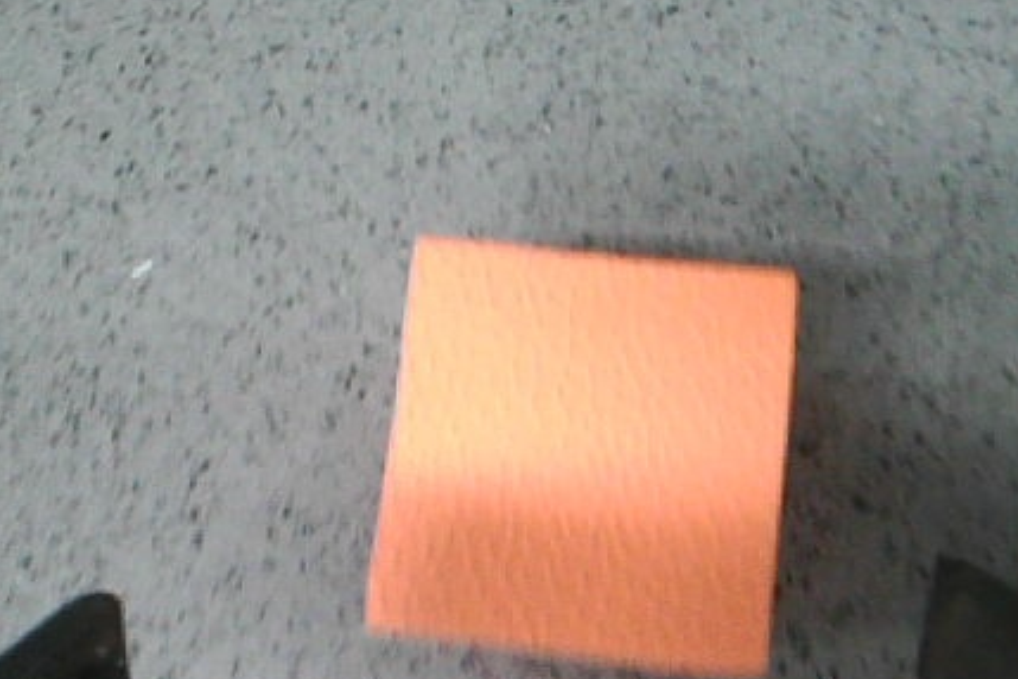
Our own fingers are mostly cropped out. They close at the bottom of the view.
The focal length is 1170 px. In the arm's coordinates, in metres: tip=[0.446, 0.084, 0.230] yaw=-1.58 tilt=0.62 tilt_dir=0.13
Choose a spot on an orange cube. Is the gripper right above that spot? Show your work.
Orange cube: pixel (589, 457)
Spot straight below the gripper: (570, 660)
Gap right in the picture: about 0.004 m
Gap up in the picture: about 0.030 m
Picture right, in the arm's axes = (cos(yaw), sin(yaw)) = (cos(-1.58), sin(-1.58)) = (-0.009, -1.000)
Picture up, in the arm's axes = (-sin(yaw), cos(yaw)) = (1.000, -0.009)
Move = gap right * picture right + gap up * picture up = 0.004 * (-0.009, -1.000) + 0.030 * (1.000, -0.009) = (0.030, -0.004) m
Goal = tip + move = (0.446, 0.084) + (0.030, -0.004) = (0.476, 0.080) m
Distance to move = sqrt(0.030^2 + (-0.004)^2) = 0.030 m
Lined up (within 0.02 m)? 0.030 >= 0.02, so no
